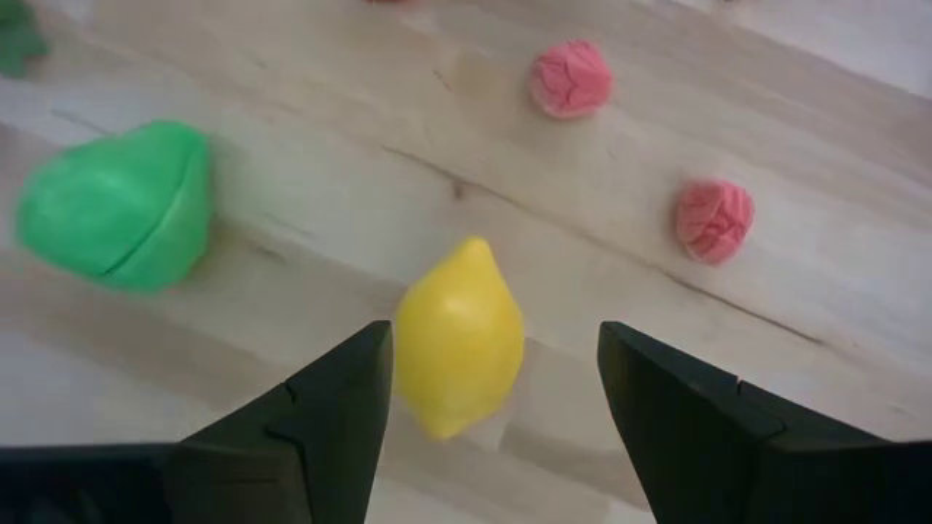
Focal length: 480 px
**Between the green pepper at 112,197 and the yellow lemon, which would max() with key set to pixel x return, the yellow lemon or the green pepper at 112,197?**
The yellow lemon.

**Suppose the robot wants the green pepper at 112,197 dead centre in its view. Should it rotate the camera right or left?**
Left.

